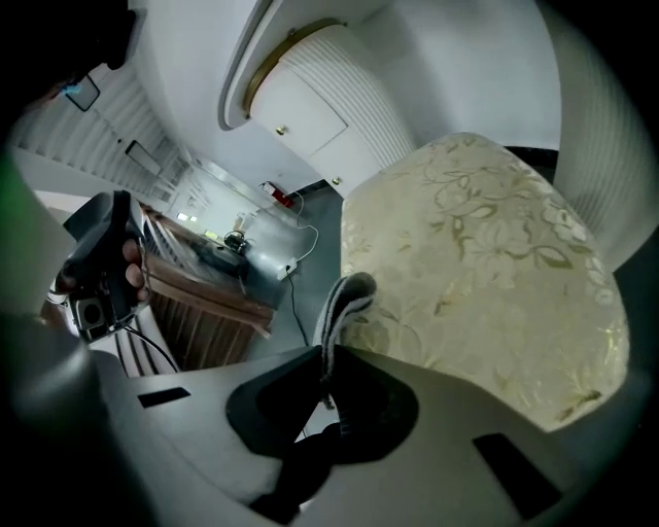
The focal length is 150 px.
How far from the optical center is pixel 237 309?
2.942 feet

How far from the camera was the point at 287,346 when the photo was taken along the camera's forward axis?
82.6 cm

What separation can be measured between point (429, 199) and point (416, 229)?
0.04 m

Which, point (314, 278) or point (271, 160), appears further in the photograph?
point (271, 160)

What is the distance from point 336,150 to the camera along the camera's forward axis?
1.201 ft

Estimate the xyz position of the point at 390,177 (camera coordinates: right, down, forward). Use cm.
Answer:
(8.5, -12.4, 19.3)

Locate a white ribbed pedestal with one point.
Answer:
(331, 104)

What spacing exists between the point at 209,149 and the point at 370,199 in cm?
262.2

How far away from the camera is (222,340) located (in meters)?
1.10

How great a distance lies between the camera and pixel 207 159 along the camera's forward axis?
1.81 metres

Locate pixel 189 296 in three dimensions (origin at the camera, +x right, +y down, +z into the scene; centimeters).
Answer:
(-81.5, 18.5, 70.7)

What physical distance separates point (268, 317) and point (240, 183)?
2.46 m

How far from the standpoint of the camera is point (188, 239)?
1887 millimetres

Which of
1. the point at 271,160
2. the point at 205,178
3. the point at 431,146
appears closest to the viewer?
the point at 431,146

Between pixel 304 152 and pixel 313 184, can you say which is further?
pixel 313 184

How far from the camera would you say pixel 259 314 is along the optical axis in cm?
99.8

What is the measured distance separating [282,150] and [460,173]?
1537 millimetres

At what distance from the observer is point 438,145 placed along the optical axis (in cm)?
15.3
